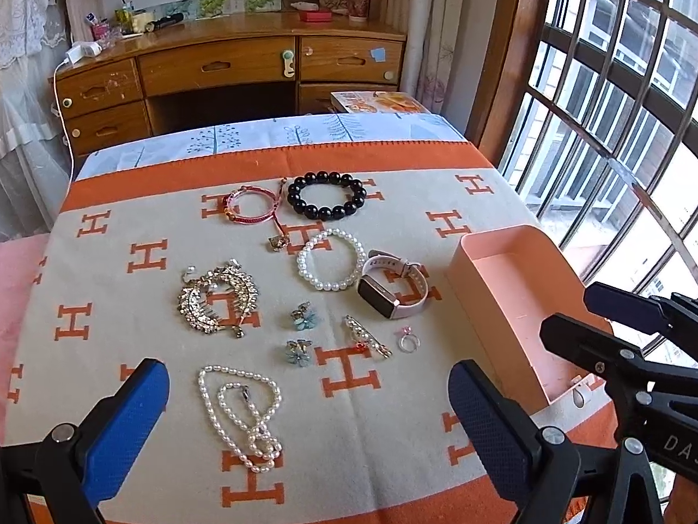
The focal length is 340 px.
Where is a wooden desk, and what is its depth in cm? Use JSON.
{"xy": [231, 68], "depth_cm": 88.1}
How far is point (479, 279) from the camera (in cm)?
26.7
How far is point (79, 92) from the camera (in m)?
0.81
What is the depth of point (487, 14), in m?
0.62
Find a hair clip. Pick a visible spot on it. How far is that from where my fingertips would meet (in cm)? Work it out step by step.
Where the fingertips would meet: at (304, 355), depth ≈ 13.1 cm
Hair clip: at (366, 337), depth ≈ 27.9 cm
Forward = object depth - fingertip depth = 27.9 - 13.1 = 14.8 cm
Right of the fingertips ≈ 5.3 cm
Down from the fingertips ≈ 2.5 cm
Total distance = √(forward² + right² + down²) = √(14.8² + 5.3² + 2.5²) = 15.9 cm
